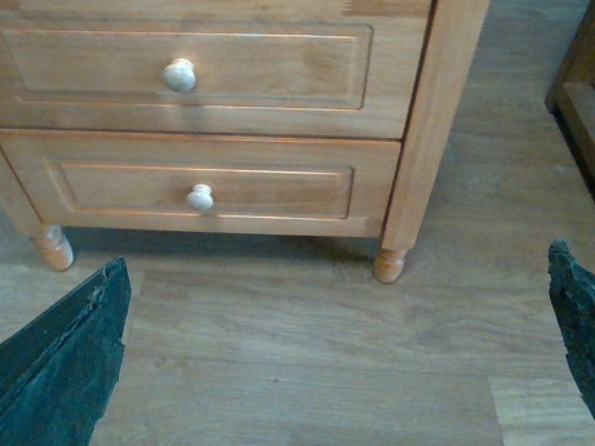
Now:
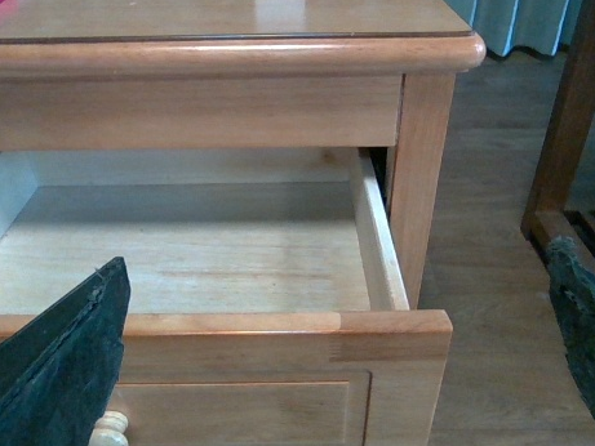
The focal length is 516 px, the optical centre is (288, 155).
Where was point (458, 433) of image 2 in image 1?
[461, 290]
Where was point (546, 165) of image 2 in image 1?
[585, 34]
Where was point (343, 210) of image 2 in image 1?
hidden
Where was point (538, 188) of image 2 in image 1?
[572, 59]
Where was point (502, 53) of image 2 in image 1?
out of view
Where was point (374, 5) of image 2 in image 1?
out of view
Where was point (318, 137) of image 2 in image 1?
out of view
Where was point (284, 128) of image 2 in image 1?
out of view
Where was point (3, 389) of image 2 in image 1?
on the gripper
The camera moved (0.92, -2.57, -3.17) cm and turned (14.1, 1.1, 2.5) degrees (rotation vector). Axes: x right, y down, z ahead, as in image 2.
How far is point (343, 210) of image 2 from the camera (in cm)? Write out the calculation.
Match in image 1: hidden, so can't triangulate
Depth ≈ 50.3 cm
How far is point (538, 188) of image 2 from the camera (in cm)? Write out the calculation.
Match in image 1: (572, 59)
Lens distortion: small
Corrected for the turn = (572, 59) rotated by (-14.1, -1.1, -2.5) degrees = (553, 176)
Shift in x = 553 − 538 = 15 px
Pixels from centre = 553 − 288 = 265 px
Depth = (focal length × move right − pixels from centre × move ahead) / shift = (516 × 0.92 − 265 × (-3.17)) / 15 = (474.72 − (-840.05)) / 15 = 1314.77 / 15 = 87.7 cm
